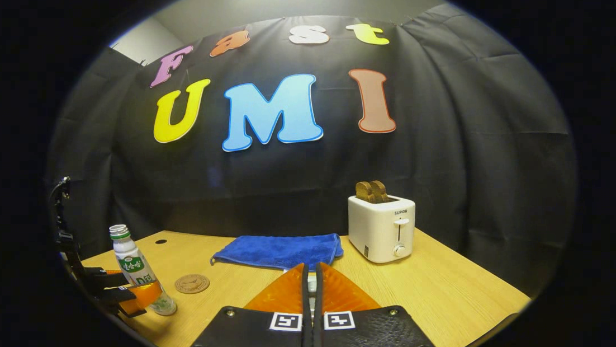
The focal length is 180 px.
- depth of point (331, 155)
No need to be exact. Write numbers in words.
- Twenty-four inches
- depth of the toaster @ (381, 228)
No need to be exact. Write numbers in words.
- Fourteen inches
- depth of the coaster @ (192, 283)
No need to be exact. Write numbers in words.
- Eleven inches
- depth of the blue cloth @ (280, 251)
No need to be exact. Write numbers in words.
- Seventeen inches
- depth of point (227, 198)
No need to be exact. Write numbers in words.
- Twenty-four inches
